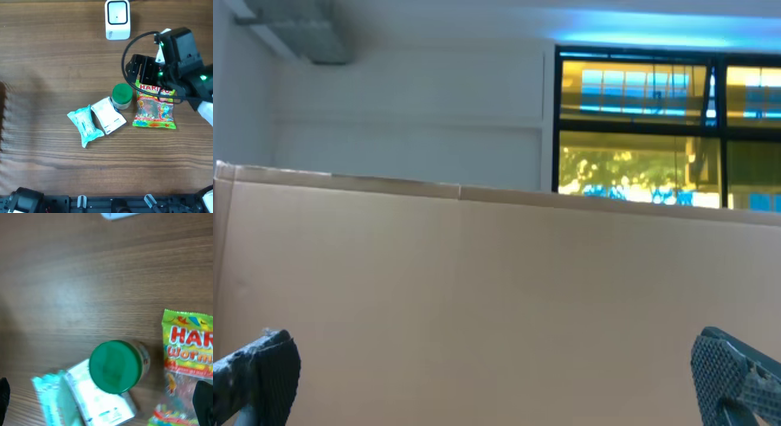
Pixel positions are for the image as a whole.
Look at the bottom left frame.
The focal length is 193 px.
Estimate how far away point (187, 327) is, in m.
0.267
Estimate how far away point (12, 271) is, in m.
0.446
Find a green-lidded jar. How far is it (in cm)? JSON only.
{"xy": [115, 367], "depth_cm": 23.6}
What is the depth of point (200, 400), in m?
0.088
